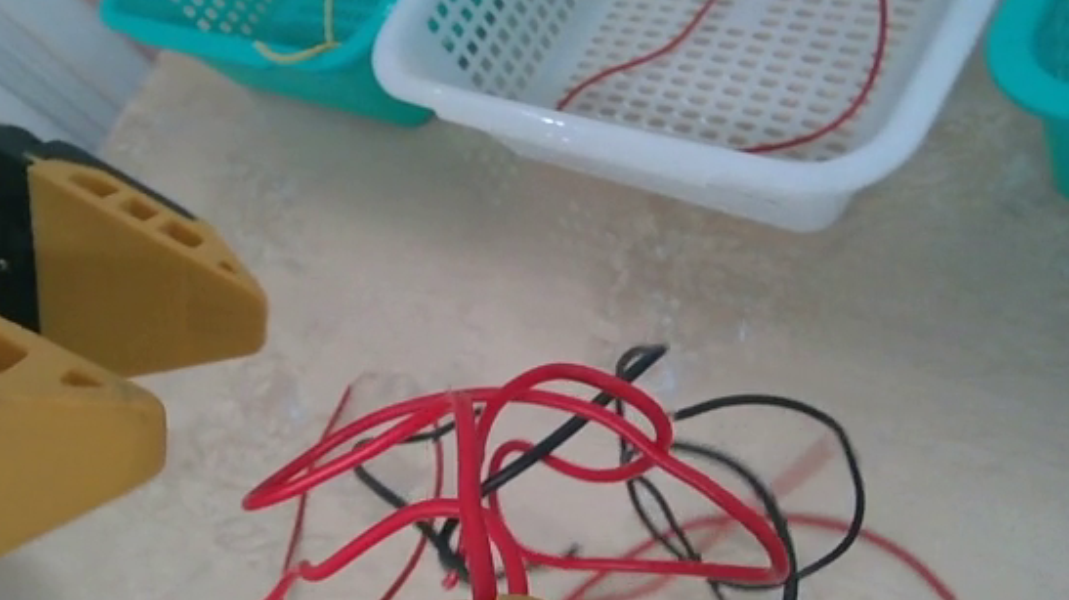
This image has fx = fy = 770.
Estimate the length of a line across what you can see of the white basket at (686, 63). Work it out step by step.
True span: about 25.8 cm
Edges: (374, 63), (962, 63)
Span in pixels = 962 - 374 = 588 px
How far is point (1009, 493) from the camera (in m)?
0.30
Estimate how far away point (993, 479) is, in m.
0.31
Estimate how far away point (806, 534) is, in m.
0.33
